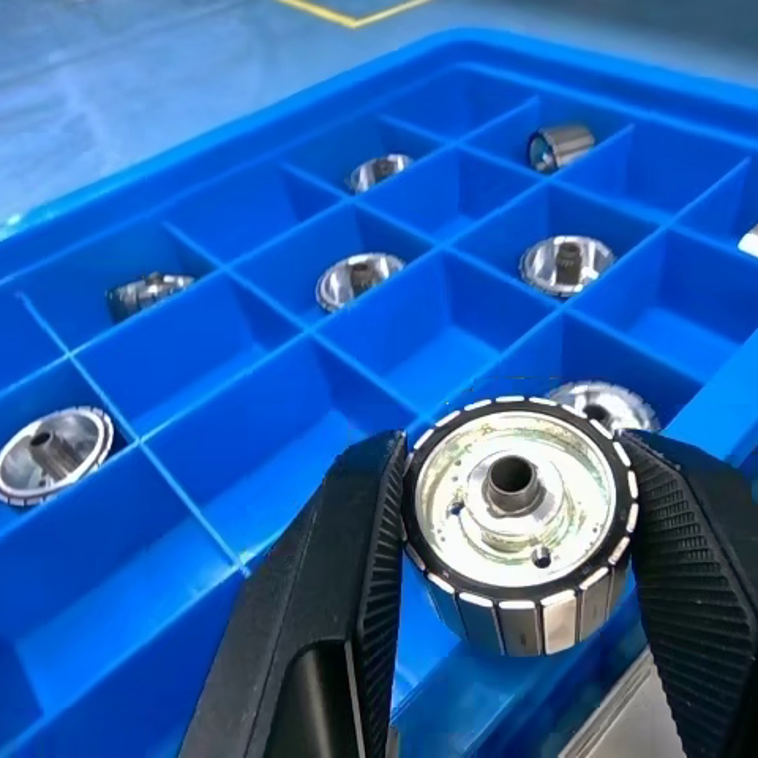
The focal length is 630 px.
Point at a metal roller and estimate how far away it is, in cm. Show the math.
Location: (520, 488)
Edges: (520, 398), (520, 654)
Span in the image = 654 - 398 = 256 px
True span ≈ 3.8 cm
Depth = focal length · true span / span in the image = 630 · 3.8 / 256 = 9.4 cm
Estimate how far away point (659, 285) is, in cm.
21.7
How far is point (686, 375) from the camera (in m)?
0.16
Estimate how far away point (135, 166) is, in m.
0.23
